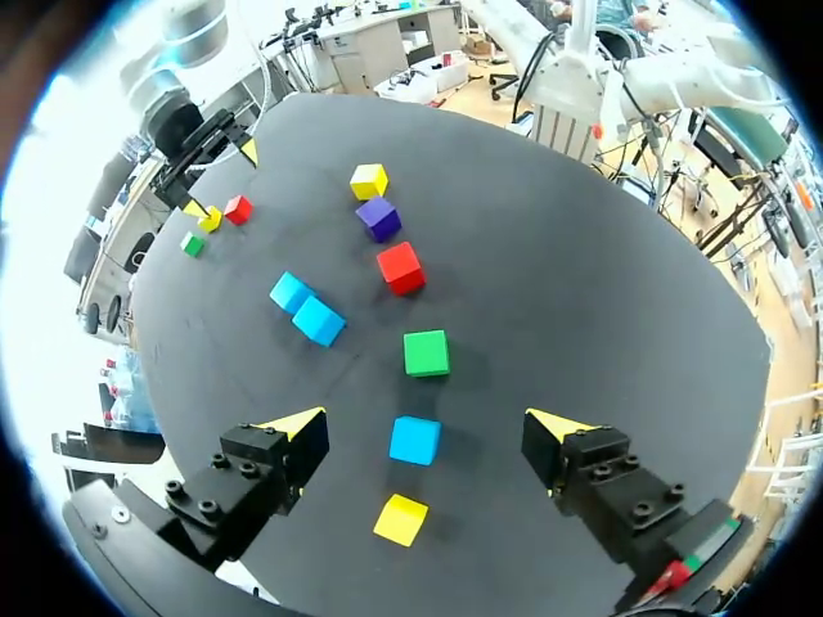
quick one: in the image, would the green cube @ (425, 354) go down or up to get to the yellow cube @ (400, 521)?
down
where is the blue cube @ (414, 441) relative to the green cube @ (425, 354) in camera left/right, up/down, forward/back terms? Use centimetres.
left: 0.7; down: 6.0; back: 2.0
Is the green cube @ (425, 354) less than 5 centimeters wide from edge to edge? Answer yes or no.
yes
